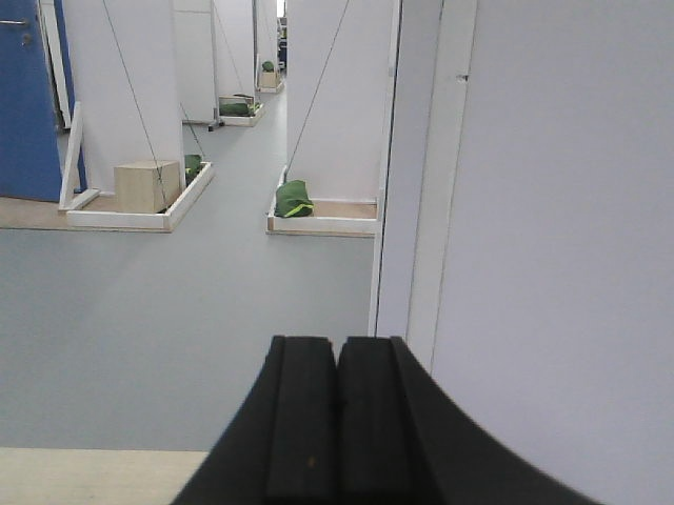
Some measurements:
the spot at (62, 303) compared to the spot at (83, 348), nearer	spot at (83, 348)
the spot at (494, 189) camera depth (centimetres)	49.0
camera range to the spot at (16, 469) (centimetres)	127.9
closer to viewer the spot at (412, 184) vs the spot at (362, 359)	spot at (362, 359)
the spot at (438, 255) distance from lens (centimetres)	51.3
